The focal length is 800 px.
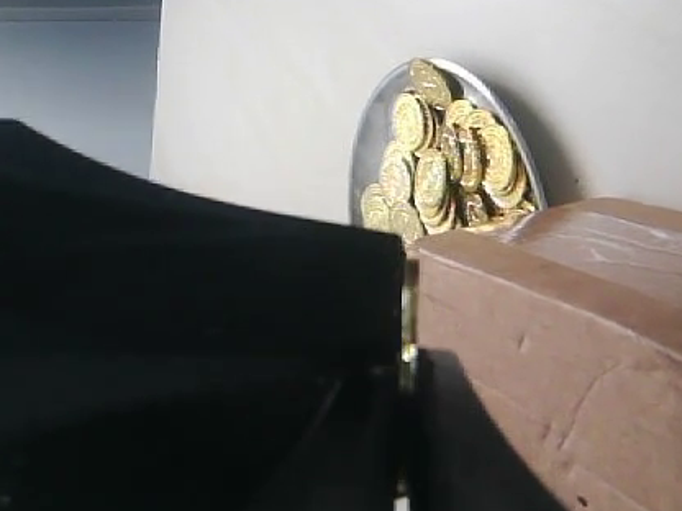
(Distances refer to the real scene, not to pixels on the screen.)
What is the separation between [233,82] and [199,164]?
5.88 inches

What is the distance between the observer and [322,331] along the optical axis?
0.356 feet

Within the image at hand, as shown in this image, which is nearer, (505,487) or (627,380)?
(505,487)

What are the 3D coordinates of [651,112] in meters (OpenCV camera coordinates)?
(0.125, -0.058, 0.315)

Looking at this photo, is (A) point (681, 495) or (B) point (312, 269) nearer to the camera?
(B) point (312, 269)

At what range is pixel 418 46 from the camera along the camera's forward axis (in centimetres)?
45.8

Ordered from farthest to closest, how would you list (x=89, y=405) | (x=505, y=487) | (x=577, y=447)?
(x=577, y=447) > (x=89, y=405) > (x=505, y=487)

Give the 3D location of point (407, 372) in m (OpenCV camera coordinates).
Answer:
(0.009, 0.015, 0.108)

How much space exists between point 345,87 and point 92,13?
3.677ft

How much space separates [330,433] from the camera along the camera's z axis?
0.301ft

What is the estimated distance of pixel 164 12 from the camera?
0.893m

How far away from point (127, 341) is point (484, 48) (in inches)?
13.31

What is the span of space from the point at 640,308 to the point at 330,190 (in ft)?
1.288

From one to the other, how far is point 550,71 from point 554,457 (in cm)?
19.3

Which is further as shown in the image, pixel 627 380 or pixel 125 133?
pixel 125 133

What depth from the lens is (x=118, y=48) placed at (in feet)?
4.793

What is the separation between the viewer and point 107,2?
1537 millimetres

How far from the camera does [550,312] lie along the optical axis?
232 mm

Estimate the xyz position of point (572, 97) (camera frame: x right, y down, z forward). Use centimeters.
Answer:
(10.5, -7.1, 35.4)

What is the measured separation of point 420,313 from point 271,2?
413mm

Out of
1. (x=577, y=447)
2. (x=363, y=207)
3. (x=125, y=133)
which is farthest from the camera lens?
(x=125, y=133)

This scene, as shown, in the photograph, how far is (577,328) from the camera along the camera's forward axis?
0.731ft

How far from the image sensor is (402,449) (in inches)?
4.10
